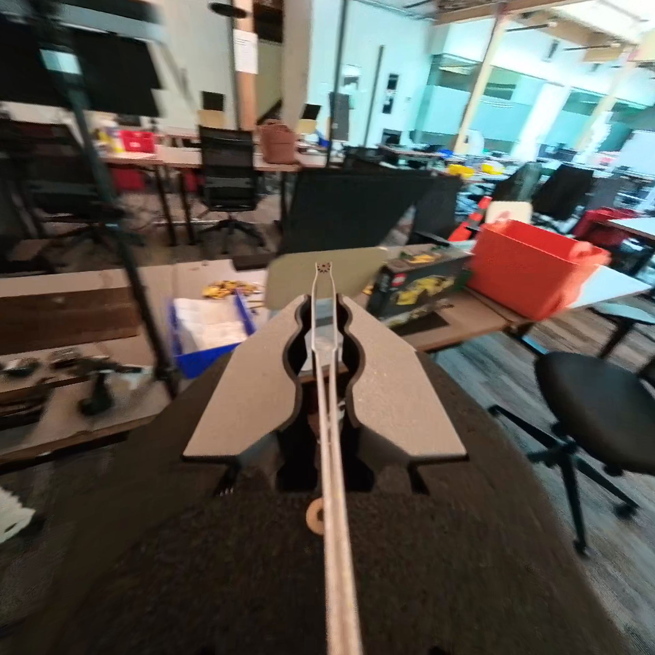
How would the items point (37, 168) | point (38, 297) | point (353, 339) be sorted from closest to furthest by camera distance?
point (353, 339)
point (38, 297)
point (37, 168)

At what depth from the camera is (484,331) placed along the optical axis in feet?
3.552

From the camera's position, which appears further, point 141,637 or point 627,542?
point 627,542

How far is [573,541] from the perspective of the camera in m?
1.143

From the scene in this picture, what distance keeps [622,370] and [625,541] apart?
0.723 m

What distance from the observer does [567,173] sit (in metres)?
3.719

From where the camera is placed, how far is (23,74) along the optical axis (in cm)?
31.7

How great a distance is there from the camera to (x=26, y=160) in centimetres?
190.3

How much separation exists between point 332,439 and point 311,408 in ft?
3.010

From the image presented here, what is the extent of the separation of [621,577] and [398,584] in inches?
70.54

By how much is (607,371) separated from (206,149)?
2944 mm

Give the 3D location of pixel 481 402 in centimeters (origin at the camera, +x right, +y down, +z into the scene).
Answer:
(93.7, 45.2, 166.8)

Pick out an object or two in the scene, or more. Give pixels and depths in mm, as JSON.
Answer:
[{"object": "blue bin", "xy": [209, 329], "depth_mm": 807}]

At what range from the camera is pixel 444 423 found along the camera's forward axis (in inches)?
2.78

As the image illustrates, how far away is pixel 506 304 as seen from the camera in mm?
1192

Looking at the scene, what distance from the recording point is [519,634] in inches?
1.48

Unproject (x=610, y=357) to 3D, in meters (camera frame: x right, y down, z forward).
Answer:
(2.226, 0.237, 2.159)

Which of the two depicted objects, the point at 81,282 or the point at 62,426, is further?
the point at 81,282
